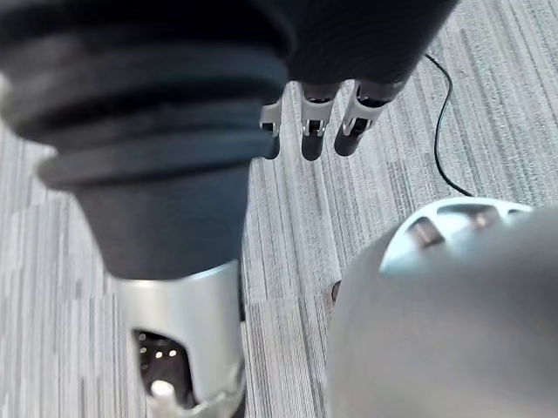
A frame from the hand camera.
1. Pixel [261, 131] and pixel [499, 47]: which one is nearer to the camera?
Pretty sure it's pixel [261, 131].
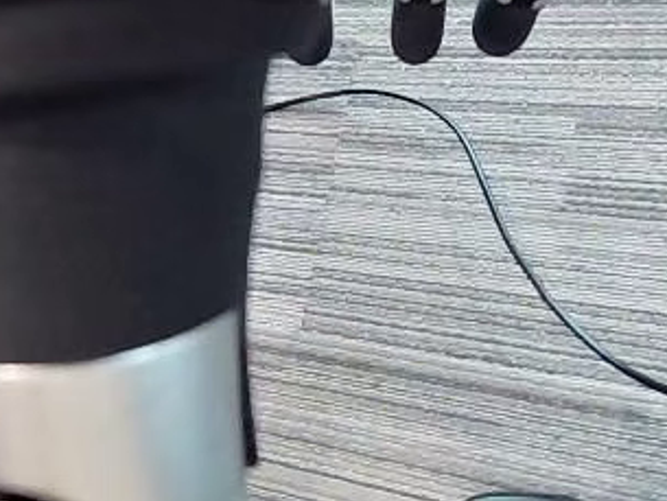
2. Pixel [333, 478] and pixel [143, 162]: which one is nearer to the camera?
Pretty sure it's pixel [143, 162].
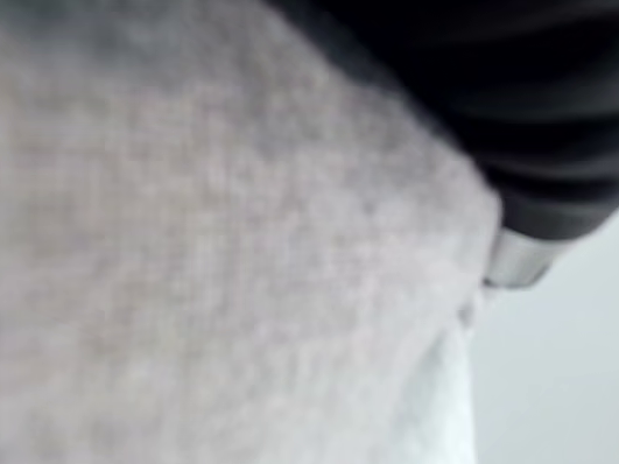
3. Pixel [25, 208] and pixel [430, 462]: which one is nearer to the camera?
Pretty sure it's pixel [25, 208].
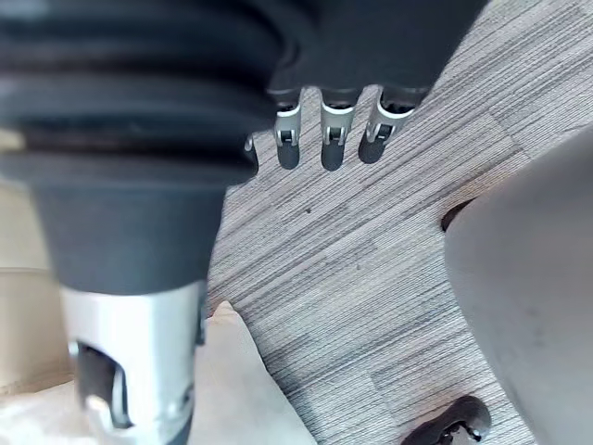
4. Pixel [258, 56] and pixel [548, 317]: which one is nearer to the camera?
Pretty sure it's pixel [258, 56].
